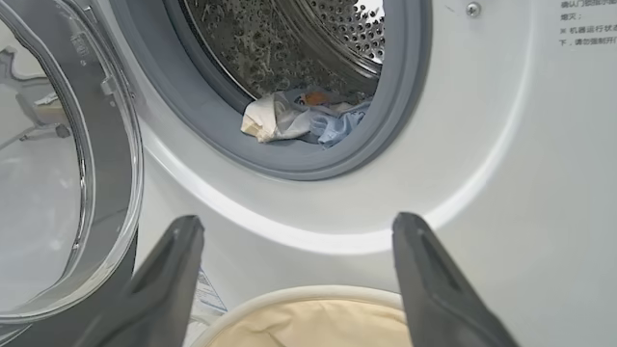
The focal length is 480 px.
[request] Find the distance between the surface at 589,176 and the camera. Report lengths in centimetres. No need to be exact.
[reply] Maybe 30 centimetres.
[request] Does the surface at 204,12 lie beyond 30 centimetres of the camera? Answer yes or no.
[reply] yes
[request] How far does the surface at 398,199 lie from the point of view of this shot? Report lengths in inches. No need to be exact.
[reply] 17 inches from the camera.
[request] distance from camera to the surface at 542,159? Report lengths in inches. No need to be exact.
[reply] Close to 12 inches.
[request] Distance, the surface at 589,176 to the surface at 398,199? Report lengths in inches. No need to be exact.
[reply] Estimated: 6 inches.
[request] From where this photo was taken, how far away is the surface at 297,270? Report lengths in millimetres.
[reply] It's roughly 553 millimetres from the lens.
